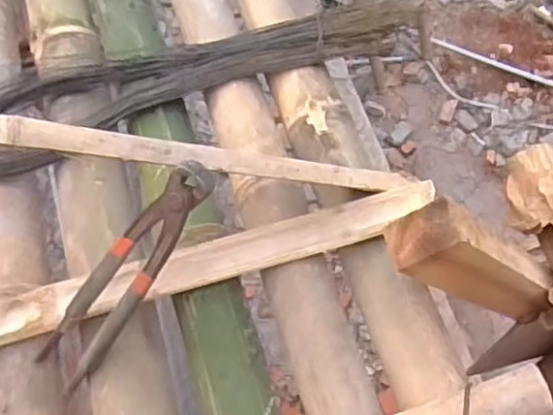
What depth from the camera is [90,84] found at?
0.659 m

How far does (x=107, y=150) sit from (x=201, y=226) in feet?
0.487

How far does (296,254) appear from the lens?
0.551 meters

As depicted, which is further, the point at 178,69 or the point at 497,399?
the point at 178,69

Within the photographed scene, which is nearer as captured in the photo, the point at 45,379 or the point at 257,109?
the point at 45,379

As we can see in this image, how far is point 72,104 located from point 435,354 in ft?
1.322

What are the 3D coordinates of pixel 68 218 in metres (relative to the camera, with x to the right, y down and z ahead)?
(-0.180, 0.009, 0.610)

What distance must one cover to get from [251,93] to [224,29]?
8.4 cm

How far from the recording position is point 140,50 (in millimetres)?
673

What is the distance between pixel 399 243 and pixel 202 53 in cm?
29.2

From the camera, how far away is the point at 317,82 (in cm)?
63.2

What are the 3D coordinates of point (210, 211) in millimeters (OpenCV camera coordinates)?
(-57, 3, 597)

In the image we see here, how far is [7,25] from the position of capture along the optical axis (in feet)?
2.387

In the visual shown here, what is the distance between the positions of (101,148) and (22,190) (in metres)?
0.222

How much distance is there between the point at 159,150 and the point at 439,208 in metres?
0.198

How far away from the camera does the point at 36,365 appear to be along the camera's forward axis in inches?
22.25

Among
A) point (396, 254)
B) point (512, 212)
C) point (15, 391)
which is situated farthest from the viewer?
point (512, 212)

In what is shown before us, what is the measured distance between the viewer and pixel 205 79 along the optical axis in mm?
637

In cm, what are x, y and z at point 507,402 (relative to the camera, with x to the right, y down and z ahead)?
(17.0, 14.4, 48.3)

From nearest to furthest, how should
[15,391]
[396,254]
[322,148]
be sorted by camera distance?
1. [396,254]
2. [15,391]
3. [322,148]

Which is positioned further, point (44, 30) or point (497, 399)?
point (44, 30)

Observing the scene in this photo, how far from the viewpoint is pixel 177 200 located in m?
0.472

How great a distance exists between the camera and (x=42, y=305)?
0.564 m
